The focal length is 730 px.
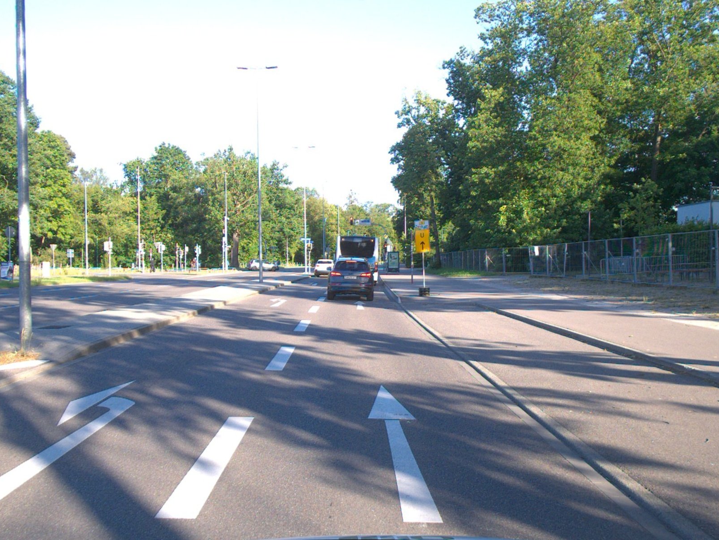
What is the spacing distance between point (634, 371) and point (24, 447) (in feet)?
24.7

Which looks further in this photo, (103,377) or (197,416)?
(103,377)

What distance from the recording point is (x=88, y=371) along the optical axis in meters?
10.1

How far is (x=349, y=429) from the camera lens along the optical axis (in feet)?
22.4

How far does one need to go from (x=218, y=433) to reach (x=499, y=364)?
569cm

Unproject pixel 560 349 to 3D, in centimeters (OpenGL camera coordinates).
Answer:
(345, -130, -1249)

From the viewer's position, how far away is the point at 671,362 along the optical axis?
1008cm

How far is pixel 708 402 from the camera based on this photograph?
25.0 ft

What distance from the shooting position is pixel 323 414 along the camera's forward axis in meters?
7.54

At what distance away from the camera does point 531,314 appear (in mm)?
18905

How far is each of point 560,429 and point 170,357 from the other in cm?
691

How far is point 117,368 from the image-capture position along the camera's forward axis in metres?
10.4

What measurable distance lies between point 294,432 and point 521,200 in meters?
52.9

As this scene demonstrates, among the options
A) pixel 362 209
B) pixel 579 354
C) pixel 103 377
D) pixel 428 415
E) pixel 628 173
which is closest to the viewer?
pixel 428 415

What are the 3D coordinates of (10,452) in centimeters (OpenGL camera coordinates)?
(-285, -141, -592)

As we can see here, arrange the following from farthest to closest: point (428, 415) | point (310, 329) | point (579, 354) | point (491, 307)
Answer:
point (491, 307)
point (310, 329)
point (579, 354)
point (428, 415)

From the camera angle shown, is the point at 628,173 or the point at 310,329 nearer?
the point at 310,329

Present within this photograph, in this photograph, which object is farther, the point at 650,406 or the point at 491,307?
the point at 491,307

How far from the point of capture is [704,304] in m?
18.8

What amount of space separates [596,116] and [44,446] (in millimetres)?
54829

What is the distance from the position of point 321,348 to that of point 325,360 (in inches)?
72.3

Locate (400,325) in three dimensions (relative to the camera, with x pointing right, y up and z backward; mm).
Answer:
(1048, -1356, -18660)

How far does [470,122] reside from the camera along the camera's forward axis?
195 ft
